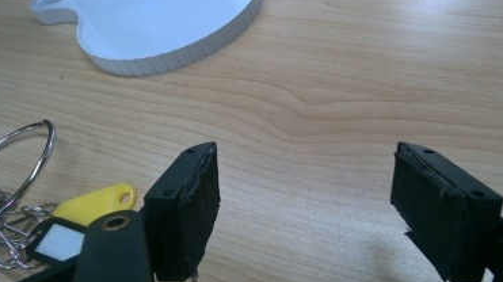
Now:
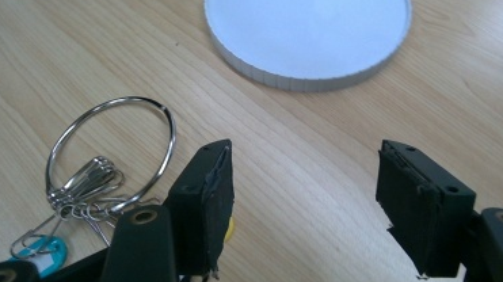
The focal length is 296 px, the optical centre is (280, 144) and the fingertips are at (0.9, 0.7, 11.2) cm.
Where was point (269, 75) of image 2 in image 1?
[155, 58]
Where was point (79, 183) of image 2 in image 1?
out of view
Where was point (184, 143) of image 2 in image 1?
[78, 148]
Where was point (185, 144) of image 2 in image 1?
[78, 148]
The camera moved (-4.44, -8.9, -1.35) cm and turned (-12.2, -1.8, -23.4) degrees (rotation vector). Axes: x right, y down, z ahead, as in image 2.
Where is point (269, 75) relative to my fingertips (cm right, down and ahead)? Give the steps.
Match in image 1: (155, 58)
Lens distortion: small
With the camera's turn undone = (155, 58) rotated by (12.2, 1.8, 23.4) degrees = (215, -60)
Disparity in y = -60 - 75 = -135 px
Pixels from centre = -60 - 144 = -204 px
Depth = (focal length × move down - pixels from centre × move ahead) / disparity = (296 × (-8.9) - (-204) × (-1.35)) / (-135) = (-2634.4 - 275.4) / (-135) = -2909.8 / (-135) = 21.6 cm
Right of the camera = (x - centre x) × depth / focal length = (269 - 280) × 21.6 / 296 = -0.8 cm
Down from the camera = (y - centre y) × depth / focal length = (75 - 144) × 21.6 / 296 = -5.0 cm
From the fingertips = (right, down, depth) - fingertips = (-0.8, -5.0, 21.6) - (0.9, 0.7, 11.2) = (-1.7, -5.7, 10.4) cm
Between the fingers? no
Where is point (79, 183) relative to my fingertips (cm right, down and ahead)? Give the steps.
Match in image 1: out of view, so can't triangulate
Estimated depth ≈ 17.6 cm
Right of the camera = (x - centre x) × depth / focal length = (79 - 280) × 17.6 / 296 = -12.0 cm
Down from the camera = (y - centre y) × depth / focal length = (183 - 144) × 17.6 / 296 = 2.3 cm
From the fingertips = (right, down, depth) - fingertips = (-12.0, 2.3, 17.6) - (0.9, 0.7, 11.2) = (-12.9, 1.6, 6.4) cm
Between the fingers? no
